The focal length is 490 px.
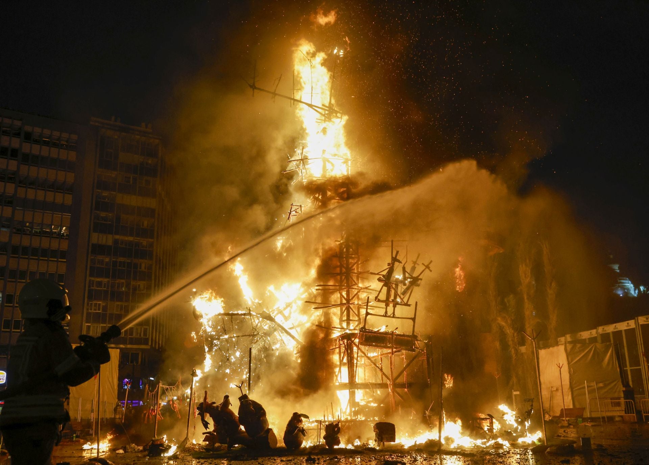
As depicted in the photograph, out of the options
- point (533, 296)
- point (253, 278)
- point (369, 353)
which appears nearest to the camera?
point (369, 353)

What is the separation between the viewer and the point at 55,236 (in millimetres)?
65375

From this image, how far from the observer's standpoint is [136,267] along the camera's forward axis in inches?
2874

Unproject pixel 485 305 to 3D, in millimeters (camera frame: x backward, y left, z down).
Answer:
(-42469, -13963, 6315)

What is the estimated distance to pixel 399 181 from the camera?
1310 inches

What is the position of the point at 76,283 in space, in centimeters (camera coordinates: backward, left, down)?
(-6562, 3317, 677)

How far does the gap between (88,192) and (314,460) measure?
2505 inches

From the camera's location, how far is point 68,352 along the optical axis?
616 cm

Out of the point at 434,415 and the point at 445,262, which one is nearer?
the point at 434,415

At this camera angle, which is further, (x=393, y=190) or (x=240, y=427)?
(x=393, y=190)

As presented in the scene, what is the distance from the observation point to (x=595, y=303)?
51.3 m

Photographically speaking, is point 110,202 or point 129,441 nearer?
point 129,441

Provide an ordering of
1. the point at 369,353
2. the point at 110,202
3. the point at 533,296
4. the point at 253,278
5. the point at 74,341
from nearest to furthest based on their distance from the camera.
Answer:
the point at 369,353 < the point at 253,278 < the point at 533,296 < the point at 74,341 < the point at 110,202

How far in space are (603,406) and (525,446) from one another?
11944 mm

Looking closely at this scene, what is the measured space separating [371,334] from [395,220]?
9.61 meters

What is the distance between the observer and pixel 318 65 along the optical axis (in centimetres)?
3309

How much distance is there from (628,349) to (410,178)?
861 inches

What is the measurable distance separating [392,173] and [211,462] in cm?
2216

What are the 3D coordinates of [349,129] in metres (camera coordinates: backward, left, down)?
(-33.00, -1.70, -6.93)

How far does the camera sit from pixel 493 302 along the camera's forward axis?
141ft

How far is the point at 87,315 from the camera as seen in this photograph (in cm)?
6606

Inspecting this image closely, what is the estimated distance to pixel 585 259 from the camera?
51656 millimetres

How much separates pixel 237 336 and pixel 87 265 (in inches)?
1842
